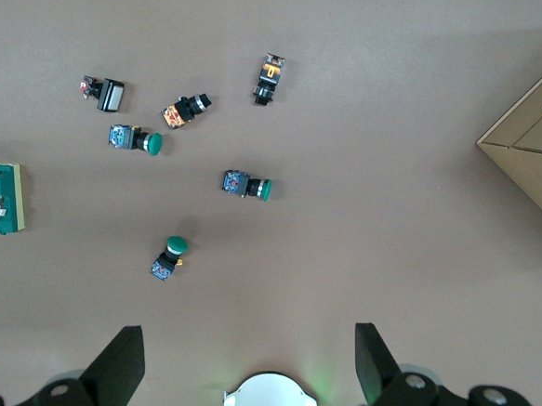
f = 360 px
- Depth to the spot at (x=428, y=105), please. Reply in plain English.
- The photo places the spot at (x=428, y=105) at a depth of 584 mm.
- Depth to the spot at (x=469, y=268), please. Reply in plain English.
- The photo places the spot at (x=469, y=268) at a depth of 656 mm.
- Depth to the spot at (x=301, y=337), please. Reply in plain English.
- The photo places the spot at (x=301, y=337) at a depth of 705 mm.
